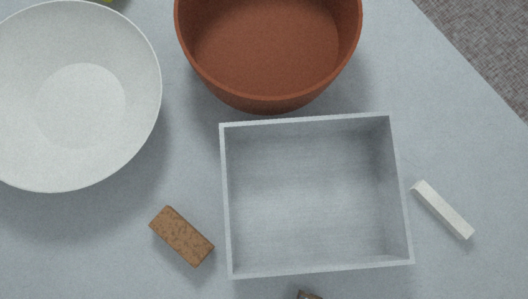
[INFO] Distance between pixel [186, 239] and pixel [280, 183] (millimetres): 96
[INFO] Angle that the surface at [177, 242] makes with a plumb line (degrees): 90
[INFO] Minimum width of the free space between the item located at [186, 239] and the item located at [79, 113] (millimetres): 49
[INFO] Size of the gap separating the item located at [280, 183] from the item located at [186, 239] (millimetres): 14
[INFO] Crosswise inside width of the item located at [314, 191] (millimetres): 113
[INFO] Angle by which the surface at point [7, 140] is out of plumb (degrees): 50
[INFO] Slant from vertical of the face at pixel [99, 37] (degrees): 50
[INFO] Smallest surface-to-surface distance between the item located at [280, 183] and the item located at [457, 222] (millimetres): 26
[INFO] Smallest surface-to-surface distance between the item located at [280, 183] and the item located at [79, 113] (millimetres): 53
